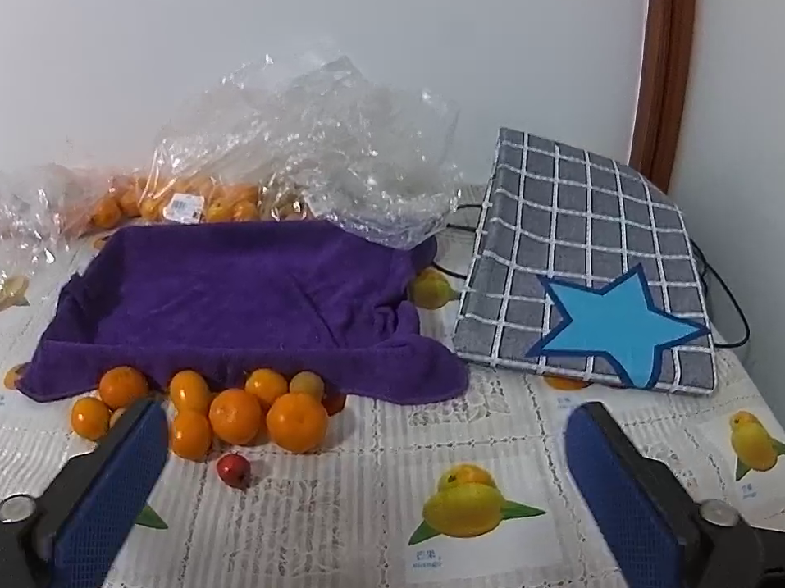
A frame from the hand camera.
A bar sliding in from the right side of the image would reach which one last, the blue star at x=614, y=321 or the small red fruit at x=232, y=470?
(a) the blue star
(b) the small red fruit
b
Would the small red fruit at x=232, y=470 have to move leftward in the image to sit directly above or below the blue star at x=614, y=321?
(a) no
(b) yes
a
